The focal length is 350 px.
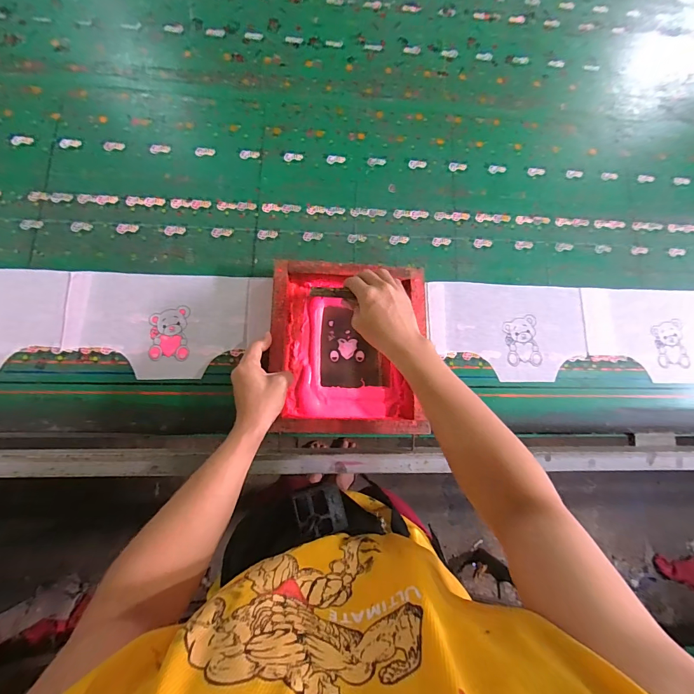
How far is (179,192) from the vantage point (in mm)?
611

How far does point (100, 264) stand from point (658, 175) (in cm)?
102.6

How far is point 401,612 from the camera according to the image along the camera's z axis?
0.281 metres

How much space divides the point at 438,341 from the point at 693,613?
71.00 inches

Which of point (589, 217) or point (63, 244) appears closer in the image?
point (63, 244)

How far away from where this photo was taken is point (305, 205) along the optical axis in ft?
2.034

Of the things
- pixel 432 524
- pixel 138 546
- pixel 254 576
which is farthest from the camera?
pixel 432 524

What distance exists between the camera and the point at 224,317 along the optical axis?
577mm

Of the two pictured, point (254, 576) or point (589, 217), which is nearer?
point (254, 576)

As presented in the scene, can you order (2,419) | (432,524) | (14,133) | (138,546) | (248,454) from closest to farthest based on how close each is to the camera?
(138,546), (248,454), (2,419), (14,133), (432,524)

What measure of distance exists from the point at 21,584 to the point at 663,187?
217.6 centimetres

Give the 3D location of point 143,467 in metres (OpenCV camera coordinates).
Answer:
(-0.308, 0.183, 0.537)

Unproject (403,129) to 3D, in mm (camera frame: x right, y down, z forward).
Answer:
(105, -404, 660)

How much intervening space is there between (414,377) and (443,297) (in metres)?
0.221

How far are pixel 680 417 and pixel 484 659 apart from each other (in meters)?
0.622

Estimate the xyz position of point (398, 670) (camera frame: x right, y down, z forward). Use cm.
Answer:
(3.4, 21.3, 23.3)

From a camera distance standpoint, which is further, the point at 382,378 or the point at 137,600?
the point at 382,378

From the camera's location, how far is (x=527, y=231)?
2.109 ft

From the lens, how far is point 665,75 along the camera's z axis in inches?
28.68

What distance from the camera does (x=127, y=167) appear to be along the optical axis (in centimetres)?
61.0

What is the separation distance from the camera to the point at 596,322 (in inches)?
24.41

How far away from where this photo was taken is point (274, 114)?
2.108 feet

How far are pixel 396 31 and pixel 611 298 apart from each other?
0.653 m
